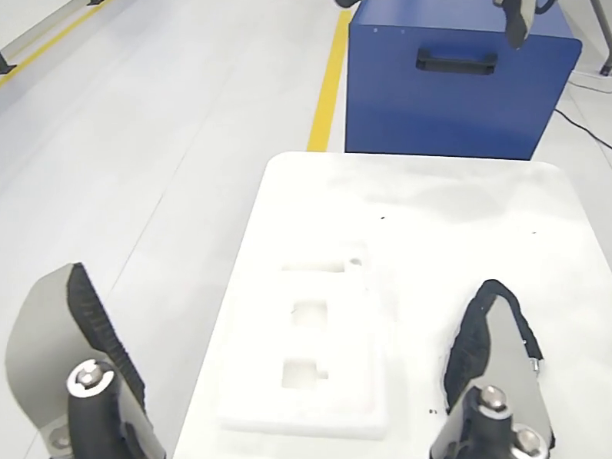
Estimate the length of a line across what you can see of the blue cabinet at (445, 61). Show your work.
Actual span ≈ 40.9 cm
Edge pixels: (347, 57), (574, 67)
Span in the image = √((574 - 347)² + (67 - 57)²) = 227 px
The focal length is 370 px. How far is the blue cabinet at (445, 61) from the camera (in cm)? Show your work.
Distance from the camera = focal length · actual span / span in the image = 370 · 40.9 / 227 = 66.7 cm
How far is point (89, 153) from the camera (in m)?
1.946
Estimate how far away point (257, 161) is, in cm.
178.8
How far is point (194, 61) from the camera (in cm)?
251.3
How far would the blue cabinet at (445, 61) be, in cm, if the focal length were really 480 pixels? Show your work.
Distance from the camera = focal length · actual span / span in the image = 480 · 40.9 / 227 = 86.5 cm
